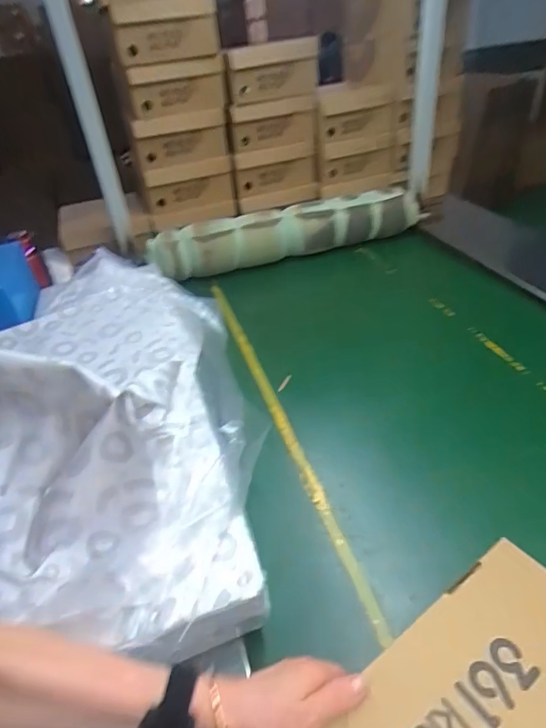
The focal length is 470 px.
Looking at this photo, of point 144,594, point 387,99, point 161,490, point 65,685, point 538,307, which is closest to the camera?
point 65,685

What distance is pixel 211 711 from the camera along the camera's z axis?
0.33 metres

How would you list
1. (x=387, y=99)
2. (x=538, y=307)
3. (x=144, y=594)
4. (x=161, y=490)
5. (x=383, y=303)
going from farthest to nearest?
(x=387, y=99) → (x=383, y=303) → (x=538, y=307) → (x=161, y=490) → (x=144, y=594)

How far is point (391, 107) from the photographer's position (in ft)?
4.59

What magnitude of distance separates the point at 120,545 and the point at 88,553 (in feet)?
0.11

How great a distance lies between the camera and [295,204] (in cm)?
133.7

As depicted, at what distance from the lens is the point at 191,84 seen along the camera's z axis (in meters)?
1.24

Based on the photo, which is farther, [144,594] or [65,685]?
[144,594]

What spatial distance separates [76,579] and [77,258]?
1.09 m

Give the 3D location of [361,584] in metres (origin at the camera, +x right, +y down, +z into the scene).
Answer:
(0.109, 0.273, 0.578)

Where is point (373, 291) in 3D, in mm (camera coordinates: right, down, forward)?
(271, -195, 1260)

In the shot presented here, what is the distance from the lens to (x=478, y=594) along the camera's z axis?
417 mm

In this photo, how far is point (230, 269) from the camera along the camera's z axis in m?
1.33

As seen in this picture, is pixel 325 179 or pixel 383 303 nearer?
pixel 383 303

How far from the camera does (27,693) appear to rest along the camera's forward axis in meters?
0.31

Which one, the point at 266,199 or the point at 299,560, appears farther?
the point at 266,199

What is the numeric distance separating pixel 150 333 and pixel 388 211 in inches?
33.62

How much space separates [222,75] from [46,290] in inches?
28.43

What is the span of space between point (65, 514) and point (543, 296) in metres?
1.09

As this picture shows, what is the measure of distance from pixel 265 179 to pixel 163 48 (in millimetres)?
438

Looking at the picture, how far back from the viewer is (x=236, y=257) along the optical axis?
131.4cm

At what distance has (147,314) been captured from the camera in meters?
0.92

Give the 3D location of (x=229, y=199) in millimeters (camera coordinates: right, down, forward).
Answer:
(-128, -481, 1363)
